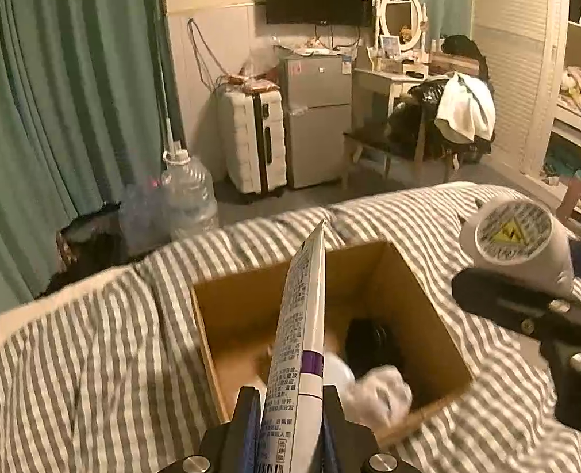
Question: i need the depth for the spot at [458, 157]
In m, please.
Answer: 2.50 meters.

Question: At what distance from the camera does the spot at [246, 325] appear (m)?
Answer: 0.39 meters.

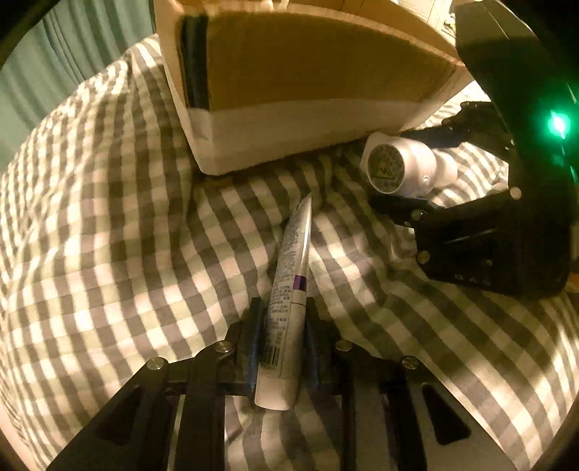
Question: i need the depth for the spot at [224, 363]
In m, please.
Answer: 0.07 meters.

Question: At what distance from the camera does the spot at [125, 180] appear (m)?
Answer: 0.13 meters.

